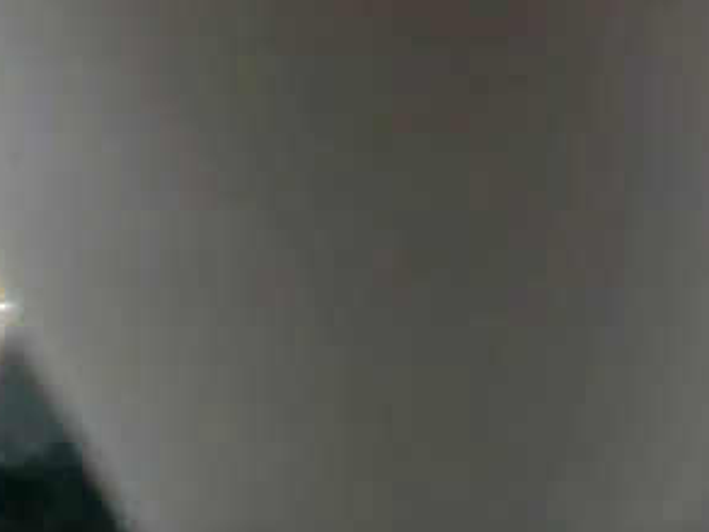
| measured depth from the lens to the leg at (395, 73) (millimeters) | 50 |
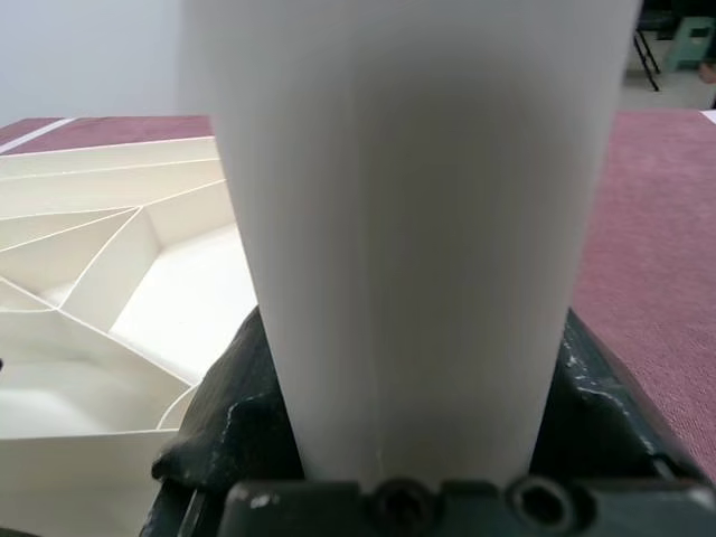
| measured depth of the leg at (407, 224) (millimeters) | 62 |
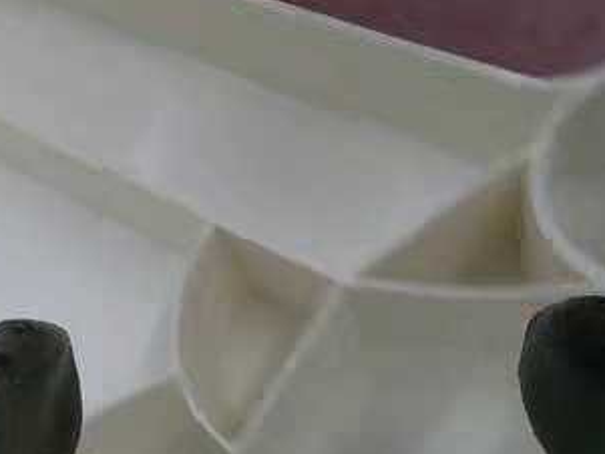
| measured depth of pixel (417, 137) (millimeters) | 193 |
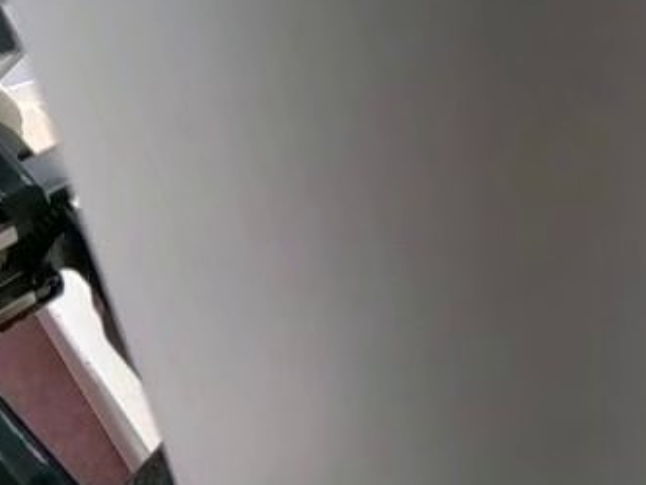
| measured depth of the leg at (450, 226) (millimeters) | 55 |
